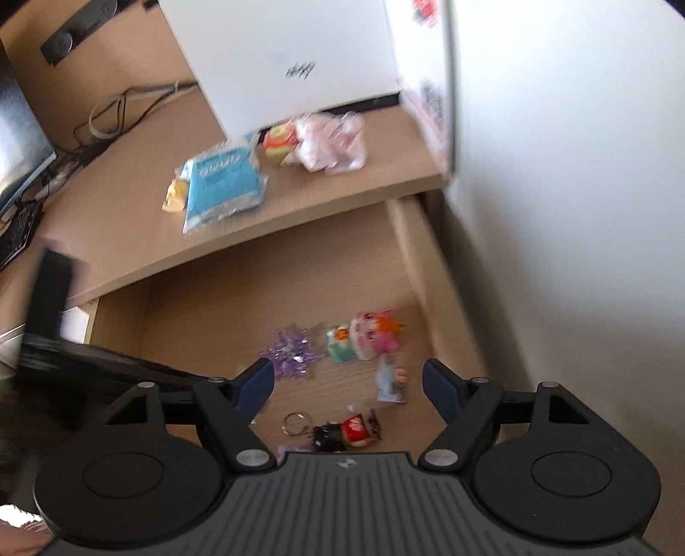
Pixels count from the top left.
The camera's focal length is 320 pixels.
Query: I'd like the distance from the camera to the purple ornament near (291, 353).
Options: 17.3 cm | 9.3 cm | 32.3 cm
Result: 32.3 cm
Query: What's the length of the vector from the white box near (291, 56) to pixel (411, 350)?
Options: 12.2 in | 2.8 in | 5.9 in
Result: 12.2 in
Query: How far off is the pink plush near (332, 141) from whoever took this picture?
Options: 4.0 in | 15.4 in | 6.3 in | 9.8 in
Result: 9.8 in
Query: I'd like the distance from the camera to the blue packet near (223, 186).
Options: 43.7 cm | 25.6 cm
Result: 25.6 cm
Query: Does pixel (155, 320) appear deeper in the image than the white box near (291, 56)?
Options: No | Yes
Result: Yes
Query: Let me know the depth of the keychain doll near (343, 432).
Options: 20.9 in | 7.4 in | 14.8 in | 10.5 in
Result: 10.5 in
